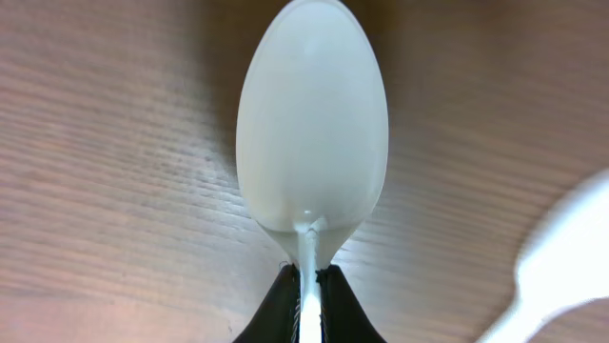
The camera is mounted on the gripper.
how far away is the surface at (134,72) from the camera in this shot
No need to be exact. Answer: 9 centimeters
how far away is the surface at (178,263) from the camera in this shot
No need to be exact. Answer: 13 centimeters
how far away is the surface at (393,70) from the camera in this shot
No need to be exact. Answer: 9 centimeters
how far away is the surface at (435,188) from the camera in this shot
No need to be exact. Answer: 11 centimeters
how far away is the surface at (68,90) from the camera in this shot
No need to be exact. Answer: 9 centimeters
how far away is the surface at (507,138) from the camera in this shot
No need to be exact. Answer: 10 centimeters
